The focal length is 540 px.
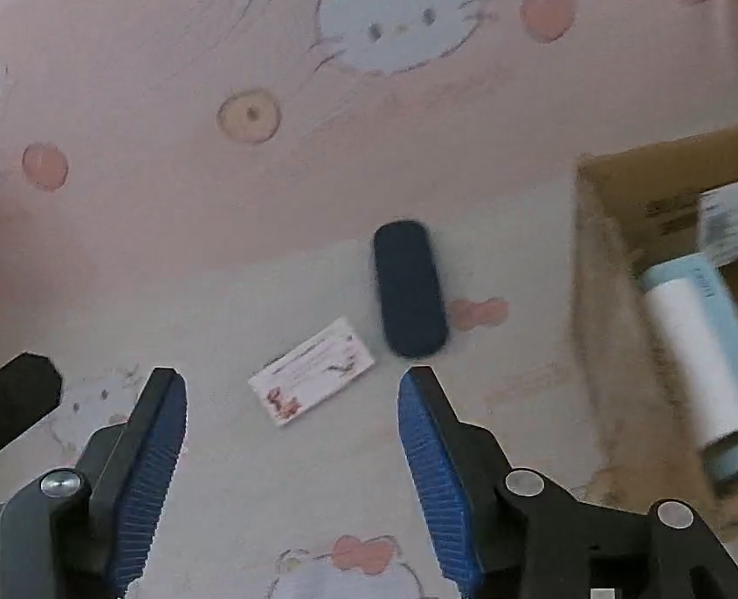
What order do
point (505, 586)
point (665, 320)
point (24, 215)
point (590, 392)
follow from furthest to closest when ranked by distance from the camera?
1. point (24, 215)
2. point (590, 392)
3. point (665, 320)
4. point (505, 586)

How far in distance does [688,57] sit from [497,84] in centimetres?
25.5

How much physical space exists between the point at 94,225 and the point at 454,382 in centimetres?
45.6

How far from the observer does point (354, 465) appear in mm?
452

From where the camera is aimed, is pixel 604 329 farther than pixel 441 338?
No

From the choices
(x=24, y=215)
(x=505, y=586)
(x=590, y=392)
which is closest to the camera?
(x=505, y=586)

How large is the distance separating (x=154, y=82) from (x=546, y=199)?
447mm

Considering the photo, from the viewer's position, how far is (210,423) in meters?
0.507

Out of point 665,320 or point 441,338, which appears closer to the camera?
point 665,320

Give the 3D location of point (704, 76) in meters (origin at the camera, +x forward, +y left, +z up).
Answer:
(0.515, -0.418, 0.248)

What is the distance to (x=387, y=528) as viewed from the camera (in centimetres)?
41.2

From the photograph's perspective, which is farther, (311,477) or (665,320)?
(311,477)

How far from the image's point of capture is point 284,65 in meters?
0.495

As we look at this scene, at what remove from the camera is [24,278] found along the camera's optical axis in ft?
2.104

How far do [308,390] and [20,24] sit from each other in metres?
0.510

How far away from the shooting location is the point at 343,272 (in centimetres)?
58.4

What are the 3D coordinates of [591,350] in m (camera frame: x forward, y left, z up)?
(0.410, -0.182, -0.044)

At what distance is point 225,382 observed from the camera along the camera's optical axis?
1.746 ft

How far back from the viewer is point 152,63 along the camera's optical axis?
0.481m

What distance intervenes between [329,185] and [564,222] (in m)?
0.261

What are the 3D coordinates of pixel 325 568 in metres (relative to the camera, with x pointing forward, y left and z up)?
(0.399, 0.028, -0.221)

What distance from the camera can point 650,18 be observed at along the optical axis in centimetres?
48.7

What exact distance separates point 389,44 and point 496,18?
117 mm
